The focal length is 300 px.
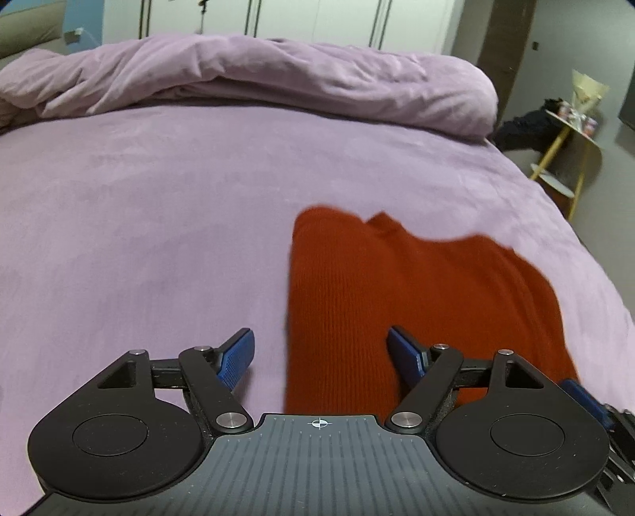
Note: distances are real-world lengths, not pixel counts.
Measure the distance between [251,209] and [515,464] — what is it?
0.949 ft

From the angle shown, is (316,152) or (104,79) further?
(104,79)

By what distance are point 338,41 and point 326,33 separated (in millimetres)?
94

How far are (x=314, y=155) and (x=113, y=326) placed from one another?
340 millimetres

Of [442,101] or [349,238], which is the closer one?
[349,238]

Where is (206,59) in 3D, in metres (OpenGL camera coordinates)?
(-0.250, 0.450, -0.512)

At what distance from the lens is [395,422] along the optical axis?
6.1cm

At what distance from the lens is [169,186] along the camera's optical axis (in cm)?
30.7

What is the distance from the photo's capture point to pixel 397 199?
35.0 cm

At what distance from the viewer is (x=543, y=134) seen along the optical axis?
148.0 cm

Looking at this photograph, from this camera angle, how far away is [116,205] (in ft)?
0.89

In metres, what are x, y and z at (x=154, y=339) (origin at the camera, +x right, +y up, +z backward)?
(-0.109, -0.051, -0.171)

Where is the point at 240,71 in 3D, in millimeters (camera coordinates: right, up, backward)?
(-169, 414, -532)

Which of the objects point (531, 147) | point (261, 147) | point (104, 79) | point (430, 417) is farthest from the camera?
point (531, 147)

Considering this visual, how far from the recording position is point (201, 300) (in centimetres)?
20.3

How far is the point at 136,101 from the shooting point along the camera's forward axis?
1.793 ft

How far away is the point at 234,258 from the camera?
0.24 meters

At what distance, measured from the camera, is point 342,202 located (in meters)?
0.32

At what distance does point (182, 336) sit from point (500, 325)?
217mm

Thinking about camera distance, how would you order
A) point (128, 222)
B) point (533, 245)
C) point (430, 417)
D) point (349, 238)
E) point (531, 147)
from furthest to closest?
point (531, 147), point (533, 245), point (128, 222), point (349, 238), point (430, 417)

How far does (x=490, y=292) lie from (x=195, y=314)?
21.5 centimetres

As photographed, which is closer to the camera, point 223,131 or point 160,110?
point 223,131

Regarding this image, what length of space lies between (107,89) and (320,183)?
657 mm
